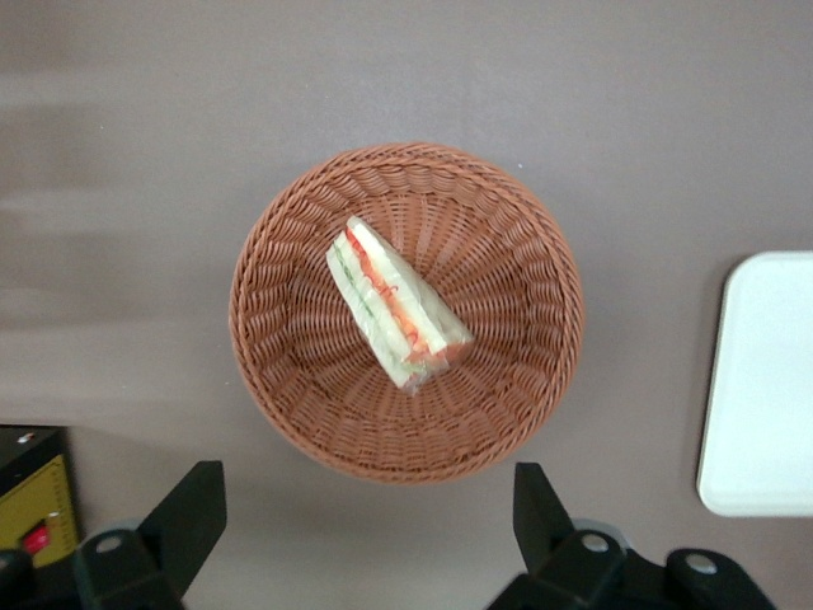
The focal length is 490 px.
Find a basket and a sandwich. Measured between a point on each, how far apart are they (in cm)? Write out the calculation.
Basket: at (273, 319), depth ≈ 44.1 cm
Sandwich: at (396, 305), depth ≈ 35.4 cm
Offset in the image plane ≈ 11.3 cm
Depth offset = 44.1 - 35.4 = 8.7 cm
Straight-line distance = sqrt(offset in the image plane^2 + depth offset^2) = sqrt(11.3^2 + 8.7^2) = 14.3 cm
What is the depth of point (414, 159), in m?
0.371
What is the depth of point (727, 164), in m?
0.423
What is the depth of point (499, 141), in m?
0.423
